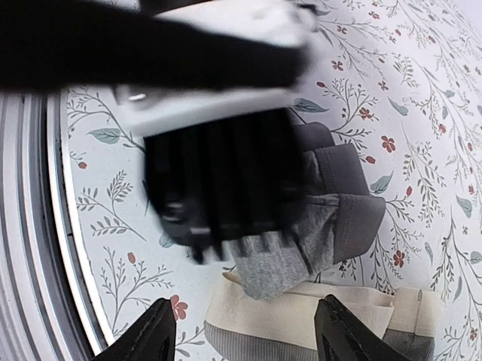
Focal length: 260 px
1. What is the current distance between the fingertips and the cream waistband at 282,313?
7.8 centimeters
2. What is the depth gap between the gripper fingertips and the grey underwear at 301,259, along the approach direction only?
4.4 centimeters
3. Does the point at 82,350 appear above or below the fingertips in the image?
Below
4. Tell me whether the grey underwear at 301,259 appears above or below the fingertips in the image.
Above
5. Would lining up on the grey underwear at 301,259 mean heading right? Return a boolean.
True
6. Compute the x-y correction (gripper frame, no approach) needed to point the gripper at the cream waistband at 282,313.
Right: 2.6 centimeters and down: 6.2 centimeters
